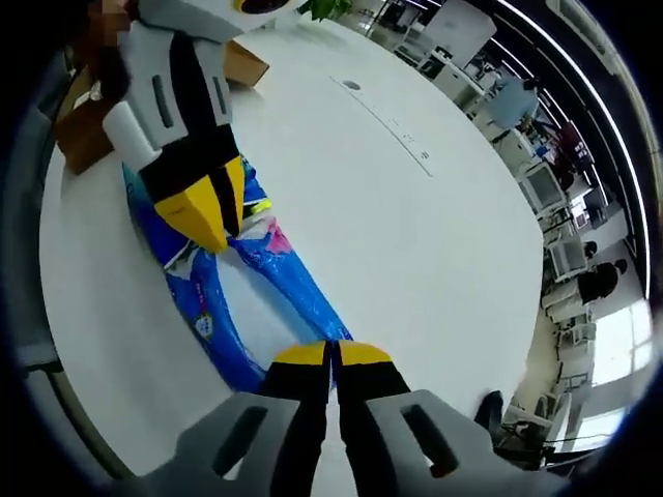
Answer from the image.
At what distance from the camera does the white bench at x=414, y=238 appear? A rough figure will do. Approximately 0.26m.
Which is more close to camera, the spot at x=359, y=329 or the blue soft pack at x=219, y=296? The blue soft pack at x=219, y=296 is nearer.
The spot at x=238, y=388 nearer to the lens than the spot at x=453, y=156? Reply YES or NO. YES
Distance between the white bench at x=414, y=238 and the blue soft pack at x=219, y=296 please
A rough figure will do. Around 0.22m.
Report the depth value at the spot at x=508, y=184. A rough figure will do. The spot at x=508, y=184 sits about 0.52m away.
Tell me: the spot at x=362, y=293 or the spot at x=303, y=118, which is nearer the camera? The spot at x=362, y=293 is nearer.
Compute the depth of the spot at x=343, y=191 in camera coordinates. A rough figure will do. It's roughly 0.24m from the lens.
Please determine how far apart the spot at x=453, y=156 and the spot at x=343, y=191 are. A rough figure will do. It's about 0.32m.
